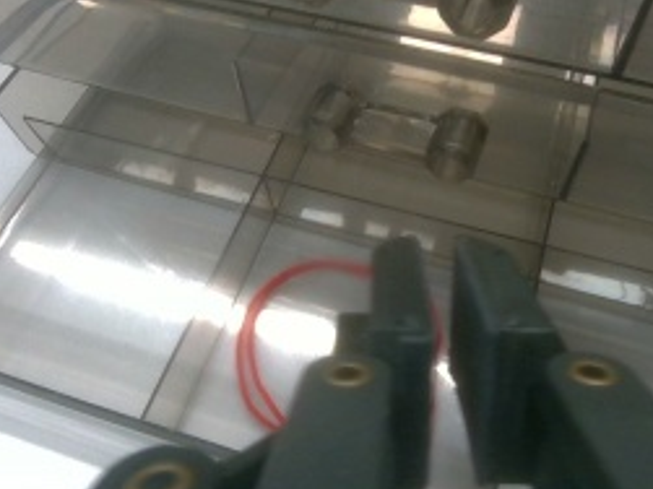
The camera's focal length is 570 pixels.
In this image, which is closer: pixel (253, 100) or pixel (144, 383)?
Pixel (253, 100)
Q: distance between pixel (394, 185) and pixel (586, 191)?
65 millimetres
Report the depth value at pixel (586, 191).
111 millimetres
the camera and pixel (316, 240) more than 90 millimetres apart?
Yes
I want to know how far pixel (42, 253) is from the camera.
168 millimetres
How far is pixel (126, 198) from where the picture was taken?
175 millimetres
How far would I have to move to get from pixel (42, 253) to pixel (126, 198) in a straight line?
27 millimetres
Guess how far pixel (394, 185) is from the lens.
167 millimetres
